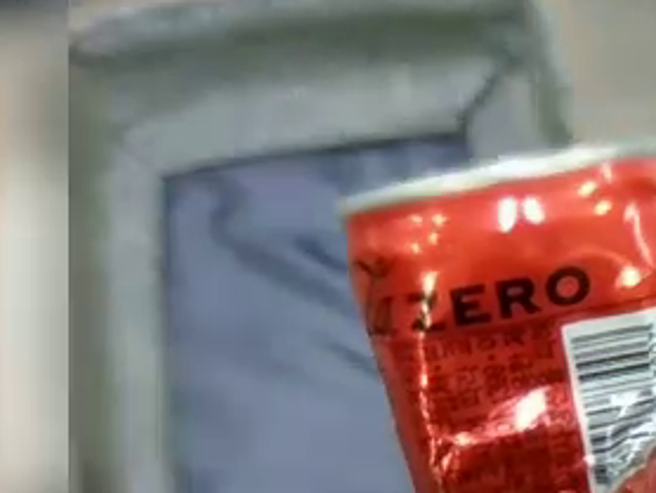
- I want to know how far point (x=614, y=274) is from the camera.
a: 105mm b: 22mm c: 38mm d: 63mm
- a: 105mm
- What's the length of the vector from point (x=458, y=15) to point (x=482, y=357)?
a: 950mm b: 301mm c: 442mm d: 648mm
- b: 301mm
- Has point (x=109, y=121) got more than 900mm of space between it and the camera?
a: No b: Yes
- a: No
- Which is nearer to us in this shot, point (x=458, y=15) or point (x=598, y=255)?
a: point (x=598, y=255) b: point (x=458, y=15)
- a: point (x=598, y=255)
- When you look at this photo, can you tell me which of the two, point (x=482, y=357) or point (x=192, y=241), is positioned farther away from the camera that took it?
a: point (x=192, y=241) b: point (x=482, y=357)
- a: point (x=192, y=241)
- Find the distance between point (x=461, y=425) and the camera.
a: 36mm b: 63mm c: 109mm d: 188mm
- c: 109mm
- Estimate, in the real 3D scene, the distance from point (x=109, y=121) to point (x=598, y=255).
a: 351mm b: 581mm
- a: 351mm
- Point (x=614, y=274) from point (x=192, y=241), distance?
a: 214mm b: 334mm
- b: 334mm
